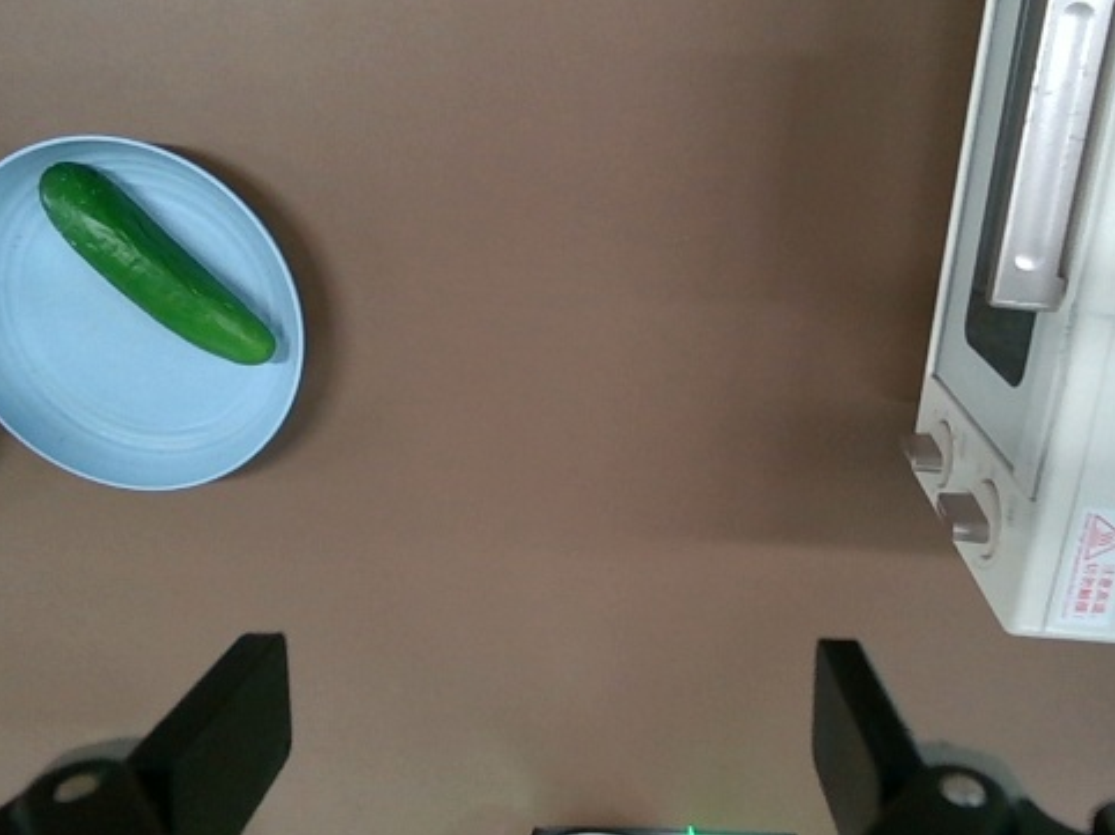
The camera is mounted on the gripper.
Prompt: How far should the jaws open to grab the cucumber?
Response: around 4.1 centimeters

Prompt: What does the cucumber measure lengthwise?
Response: around 15.6 centimeters

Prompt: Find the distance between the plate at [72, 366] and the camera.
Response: around 56.9 centimeters

